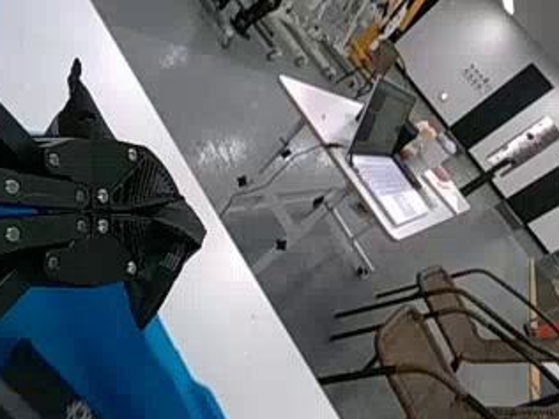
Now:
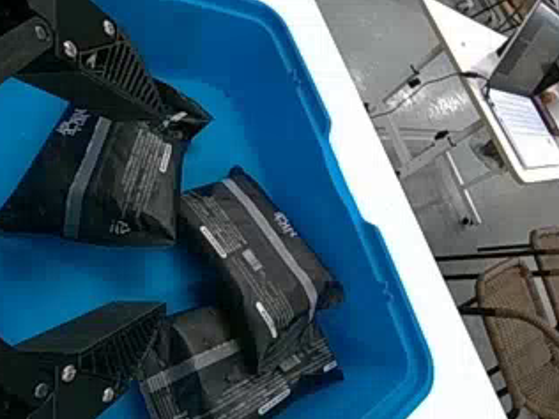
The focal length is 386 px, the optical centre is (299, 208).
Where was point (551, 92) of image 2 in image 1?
[407, 150]
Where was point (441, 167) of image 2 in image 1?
[330, 223]
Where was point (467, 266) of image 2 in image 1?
[369, 317]
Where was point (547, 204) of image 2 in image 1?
[428, 239]
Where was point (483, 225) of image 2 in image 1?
[378, 270]
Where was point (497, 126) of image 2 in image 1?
[365, 190]
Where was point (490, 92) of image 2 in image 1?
[354, 159]
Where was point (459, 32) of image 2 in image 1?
[318, 105]
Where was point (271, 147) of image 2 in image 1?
[78, 300]
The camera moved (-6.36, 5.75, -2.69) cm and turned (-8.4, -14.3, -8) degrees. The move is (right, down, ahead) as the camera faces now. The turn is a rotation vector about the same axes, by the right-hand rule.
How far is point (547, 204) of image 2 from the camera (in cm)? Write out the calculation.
Same point in image 1: (428, 239)
Lens distortion: small
Corrected for the turn = (428, 239) rotated by (8.4, 14.3, 8) degrees = (544, 210)
Parallax in y = 210 - 204 = 6 px, too small to triangulate
Depth by eye: about 317.4 cm
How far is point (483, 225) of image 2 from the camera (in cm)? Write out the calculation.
Same point in image 1: (378, 270)
Lens distortion: small
Corrected for the turn = (378, 270) rotated by (8.4, 14.3, 8) degrees = (477, 234)
Parallax in y = 234 - 225 = 9 px, too small to triangulate
Depth by eye: about 229.8 cm
